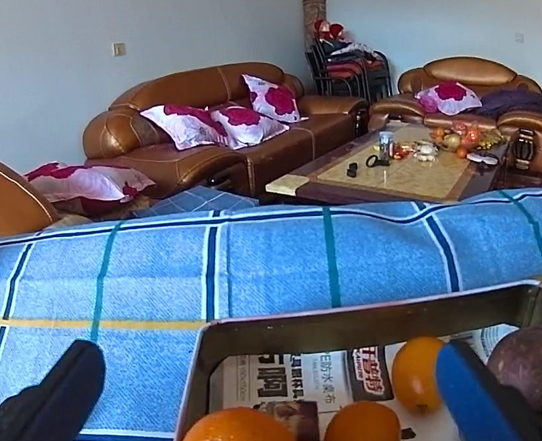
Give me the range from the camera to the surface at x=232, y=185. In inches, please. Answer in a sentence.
The surface at x=232, y=185 lies at roughly 79.2 in from the camera.

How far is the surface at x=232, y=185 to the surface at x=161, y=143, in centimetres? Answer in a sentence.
Going straight from the surface at x=232, y=185 to the surface at x=161, y=143 covers 55.0 cm.

